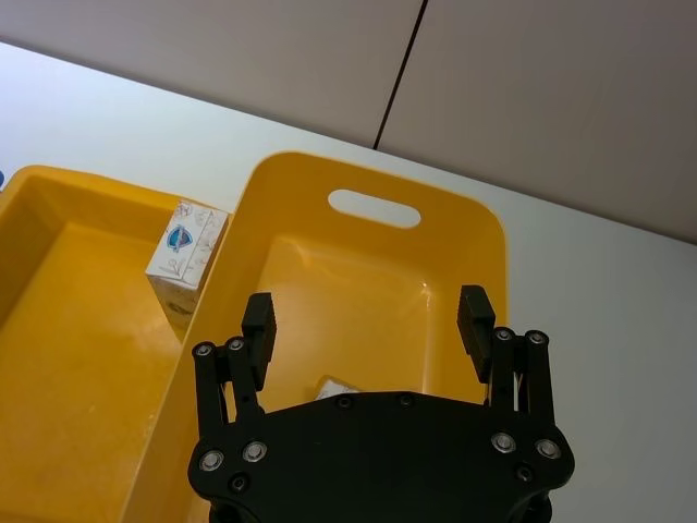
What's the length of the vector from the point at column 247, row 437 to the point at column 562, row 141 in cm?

43.6 cm

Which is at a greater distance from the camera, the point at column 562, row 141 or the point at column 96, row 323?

The point at column 562, row 141

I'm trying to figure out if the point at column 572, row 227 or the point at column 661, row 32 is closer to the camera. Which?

The point at column 661, row 32

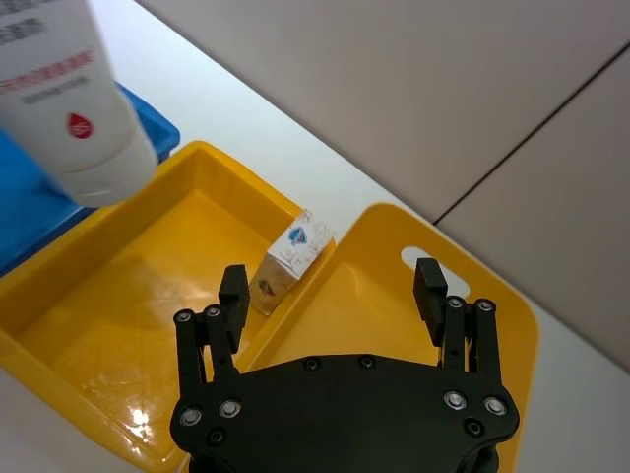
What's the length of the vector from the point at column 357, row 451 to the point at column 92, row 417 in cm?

22.7 cm

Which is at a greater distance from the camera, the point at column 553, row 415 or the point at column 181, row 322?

The point at column 553, row 415

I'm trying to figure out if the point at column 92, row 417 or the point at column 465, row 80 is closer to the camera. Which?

The point at column 92, row 417

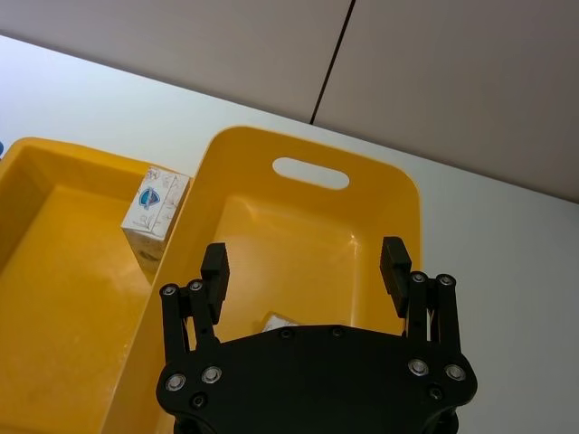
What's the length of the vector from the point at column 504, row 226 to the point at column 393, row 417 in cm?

47.8 cm

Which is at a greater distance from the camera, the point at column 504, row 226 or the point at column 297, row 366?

The point at column 504, row 226

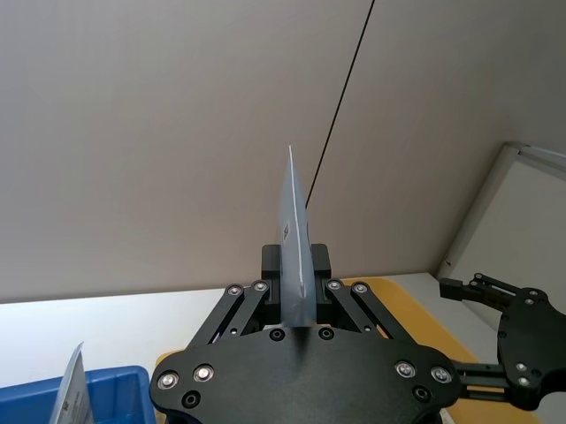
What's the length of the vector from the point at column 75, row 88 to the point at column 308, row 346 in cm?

39.7 cm

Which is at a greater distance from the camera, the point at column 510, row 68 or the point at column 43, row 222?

The point at column 510, row 68

